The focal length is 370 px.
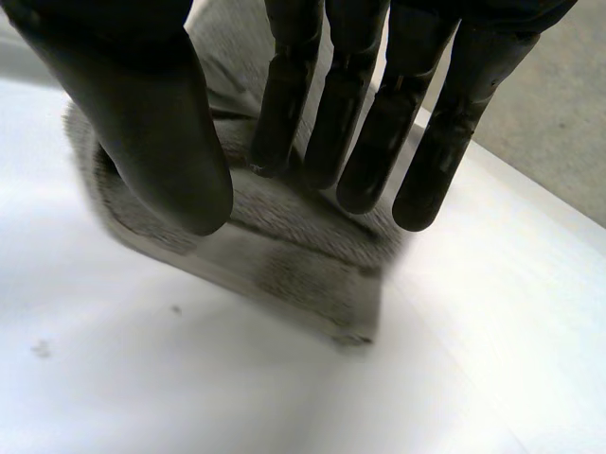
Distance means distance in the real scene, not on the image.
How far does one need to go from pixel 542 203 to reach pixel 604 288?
220mm

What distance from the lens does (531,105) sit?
0.680 m

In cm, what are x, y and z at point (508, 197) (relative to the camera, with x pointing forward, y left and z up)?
(49.8, -28.1, 3.6)

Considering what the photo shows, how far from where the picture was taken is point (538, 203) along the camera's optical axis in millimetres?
539

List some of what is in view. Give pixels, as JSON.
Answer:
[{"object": "towel", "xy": [303, 256]}]

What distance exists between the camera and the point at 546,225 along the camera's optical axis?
1.512ft

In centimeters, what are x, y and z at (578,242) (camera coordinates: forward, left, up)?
(45.2, -34.1, -2.3)

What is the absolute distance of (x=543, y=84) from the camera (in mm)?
665

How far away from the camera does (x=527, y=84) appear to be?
68.6 cm

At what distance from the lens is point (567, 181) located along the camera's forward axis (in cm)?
63.1

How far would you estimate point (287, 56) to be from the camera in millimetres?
136

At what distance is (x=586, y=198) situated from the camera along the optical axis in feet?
1.995

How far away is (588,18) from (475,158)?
0.288m
